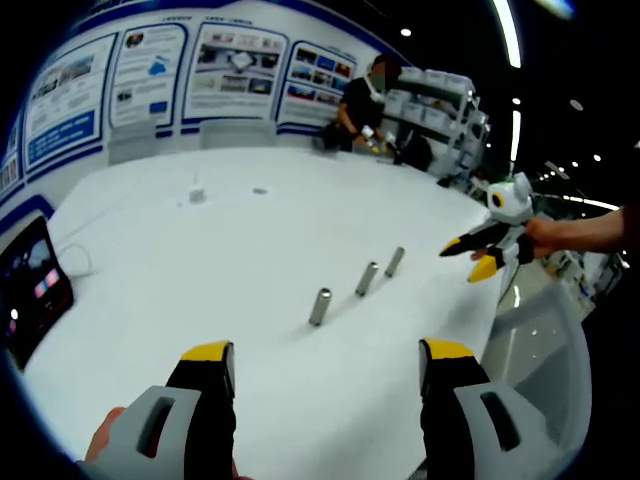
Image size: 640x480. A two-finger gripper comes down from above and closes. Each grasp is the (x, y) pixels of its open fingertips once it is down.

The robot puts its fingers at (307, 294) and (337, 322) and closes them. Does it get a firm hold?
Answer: Yes

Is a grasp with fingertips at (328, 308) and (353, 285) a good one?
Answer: No

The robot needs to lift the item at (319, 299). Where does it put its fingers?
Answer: [[308, 296], [330, 324]]

